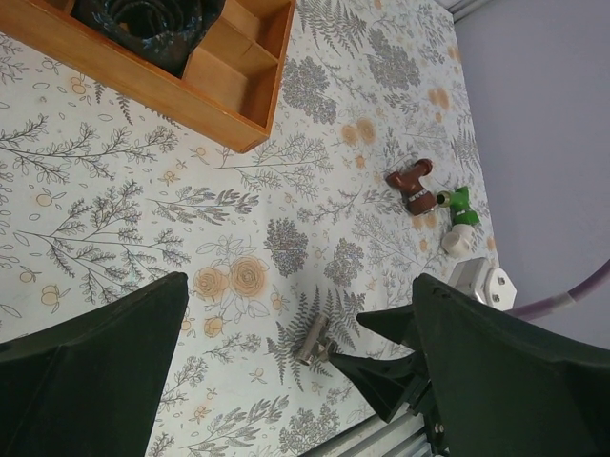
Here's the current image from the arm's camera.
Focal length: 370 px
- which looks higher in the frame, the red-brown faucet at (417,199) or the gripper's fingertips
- In the frame, the red-brown faucet at (417,199) appears higher than the gripper's fingertips.
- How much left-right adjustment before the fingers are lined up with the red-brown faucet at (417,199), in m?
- 0.166 meters to the right or so.
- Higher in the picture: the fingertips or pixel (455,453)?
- The fingertips are higher in the picture.
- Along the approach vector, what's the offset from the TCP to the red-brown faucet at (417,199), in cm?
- Roughly 30.1 centimeters.
